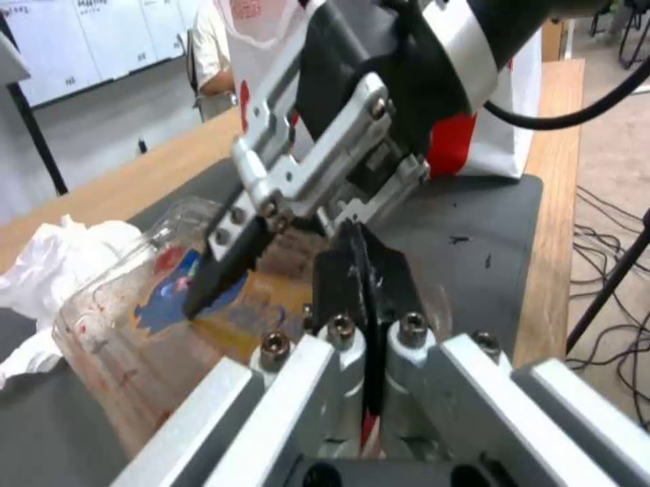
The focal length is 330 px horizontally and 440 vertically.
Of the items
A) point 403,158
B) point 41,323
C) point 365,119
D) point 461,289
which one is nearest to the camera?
point 365,119

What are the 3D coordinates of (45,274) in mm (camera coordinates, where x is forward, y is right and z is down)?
(231, -199, 16)

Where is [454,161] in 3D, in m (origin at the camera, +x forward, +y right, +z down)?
(0.267, 0.106, -0.051)

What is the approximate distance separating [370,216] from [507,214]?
13.1cm

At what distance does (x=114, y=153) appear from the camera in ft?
8.17

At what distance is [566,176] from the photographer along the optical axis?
10.43 inches

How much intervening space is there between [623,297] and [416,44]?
4.747 ft

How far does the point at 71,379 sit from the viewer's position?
0.20 metres

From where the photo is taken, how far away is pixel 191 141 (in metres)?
0.62

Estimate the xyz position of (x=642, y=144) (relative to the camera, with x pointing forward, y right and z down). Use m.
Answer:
(1.866, 1.822, -0.432)

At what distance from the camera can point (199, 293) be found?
0.16 m

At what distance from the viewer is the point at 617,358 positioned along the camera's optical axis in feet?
3.23

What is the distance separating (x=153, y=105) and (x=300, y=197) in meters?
3.02

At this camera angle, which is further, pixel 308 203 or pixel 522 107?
pixel 522 107

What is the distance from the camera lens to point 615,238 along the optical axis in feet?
4.44

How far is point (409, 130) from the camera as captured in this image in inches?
5.70

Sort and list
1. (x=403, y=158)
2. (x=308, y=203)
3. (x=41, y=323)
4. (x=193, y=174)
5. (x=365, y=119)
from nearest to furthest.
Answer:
1. (x=365, y=119)
2. (x=308, y=203)
3. (x=403, y=158)
4. (x=41, y=323)
5. (x=193, y=174)

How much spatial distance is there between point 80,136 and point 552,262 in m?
2.87

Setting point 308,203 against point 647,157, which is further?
point 647,157

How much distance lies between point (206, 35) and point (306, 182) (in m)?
2.04

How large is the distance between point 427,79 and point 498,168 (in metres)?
0.17

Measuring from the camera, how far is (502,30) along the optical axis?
0.374 ft
